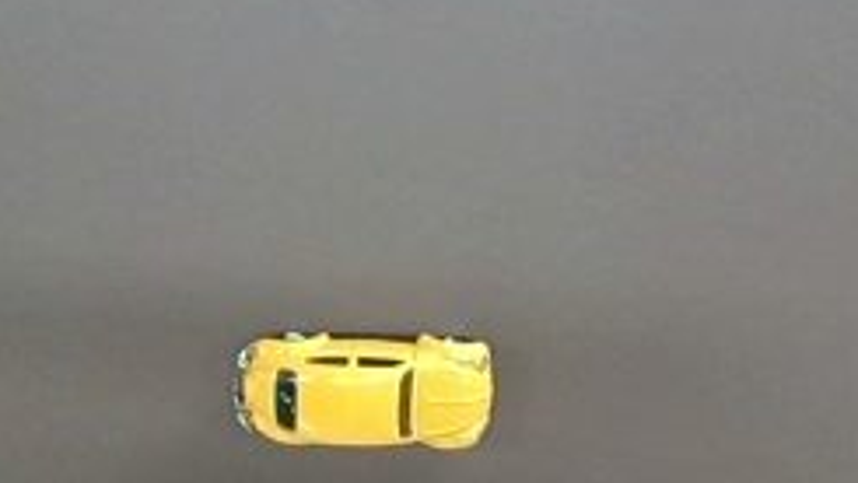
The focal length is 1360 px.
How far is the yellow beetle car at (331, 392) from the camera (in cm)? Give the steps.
Actual size ≈ 10.8 cm
Edges: (236, 392), (492, 392)
Size in pixels = 492 − 236 = 256 px
Distance = focal length × actual size / size in pixels = 1360 × 10.8 / 256 = 57.4 cm
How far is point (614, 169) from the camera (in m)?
0.580
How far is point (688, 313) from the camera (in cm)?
59.2
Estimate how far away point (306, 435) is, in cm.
56.6
